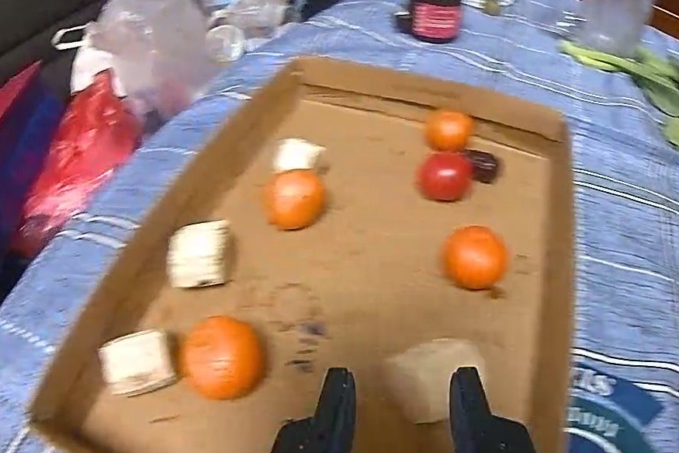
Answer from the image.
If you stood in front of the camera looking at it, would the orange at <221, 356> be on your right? yes
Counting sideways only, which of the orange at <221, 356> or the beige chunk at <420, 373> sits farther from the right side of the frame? the orange
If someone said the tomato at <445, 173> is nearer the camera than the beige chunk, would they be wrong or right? wrong
